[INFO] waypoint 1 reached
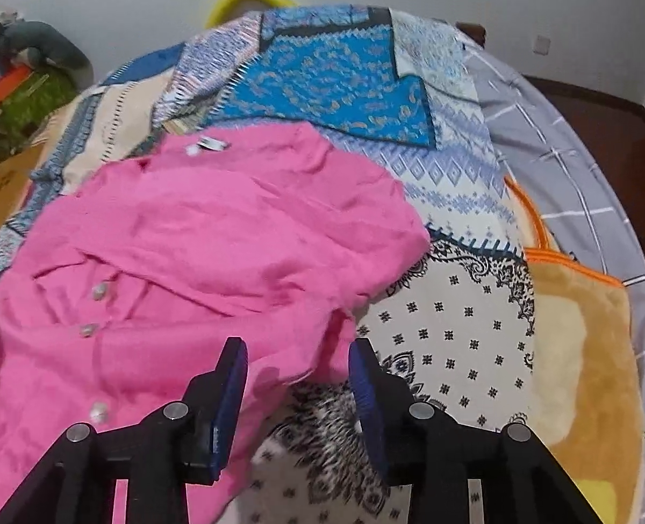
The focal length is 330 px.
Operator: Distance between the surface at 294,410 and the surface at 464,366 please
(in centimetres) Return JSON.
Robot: {"result_cm": 11.5}
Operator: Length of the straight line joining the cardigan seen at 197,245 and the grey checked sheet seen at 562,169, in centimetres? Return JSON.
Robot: {"result_cm": 38.5}
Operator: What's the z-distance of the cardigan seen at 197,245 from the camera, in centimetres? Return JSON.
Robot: {"result_cm": 20.0}
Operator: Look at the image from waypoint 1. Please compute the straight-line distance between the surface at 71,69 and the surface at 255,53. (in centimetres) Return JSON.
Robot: {"result_cm": 142.7}
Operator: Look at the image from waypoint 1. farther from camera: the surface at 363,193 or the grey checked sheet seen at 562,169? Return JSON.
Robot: {"result": "grey checked sheet seen at 562,169"}
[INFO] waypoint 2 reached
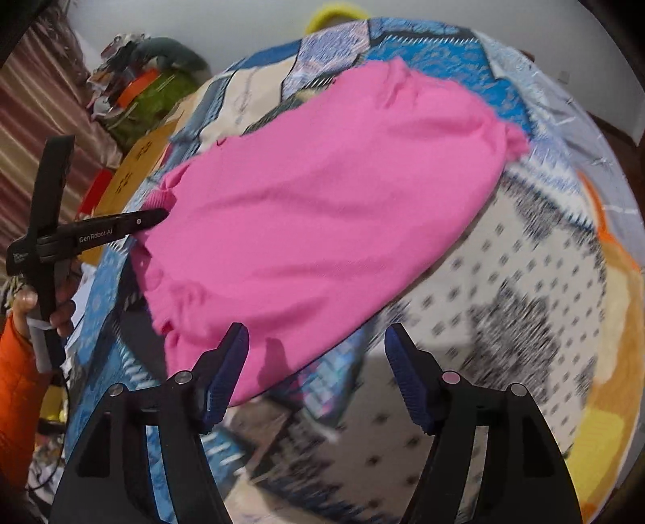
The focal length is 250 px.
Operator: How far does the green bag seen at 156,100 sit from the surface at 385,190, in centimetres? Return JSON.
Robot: {"result_cm": 156.1}
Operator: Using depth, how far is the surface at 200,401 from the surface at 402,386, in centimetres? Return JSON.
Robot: {"result_cm": 7.4}
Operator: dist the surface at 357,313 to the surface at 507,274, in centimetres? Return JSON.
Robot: {"result_cm": 11.5}
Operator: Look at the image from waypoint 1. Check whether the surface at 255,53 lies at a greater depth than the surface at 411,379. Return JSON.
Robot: {"result": true}
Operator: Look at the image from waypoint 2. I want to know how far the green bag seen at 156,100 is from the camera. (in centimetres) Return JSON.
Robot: {"result_cm": 96.5}
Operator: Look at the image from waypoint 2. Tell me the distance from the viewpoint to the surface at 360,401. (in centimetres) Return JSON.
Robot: {"result_cm": 11.9}
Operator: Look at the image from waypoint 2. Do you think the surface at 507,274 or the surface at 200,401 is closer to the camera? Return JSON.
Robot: {"result": "surface at 200,401"}
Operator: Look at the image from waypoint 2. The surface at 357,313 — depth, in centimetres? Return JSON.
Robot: {"result_cm": 13.7}
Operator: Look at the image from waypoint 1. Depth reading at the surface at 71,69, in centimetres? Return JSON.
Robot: {"result_cm": 108.7}
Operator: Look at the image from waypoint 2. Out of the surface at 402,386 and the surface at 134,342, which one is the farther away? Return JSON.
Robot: {"result": "surface at 134,342"}
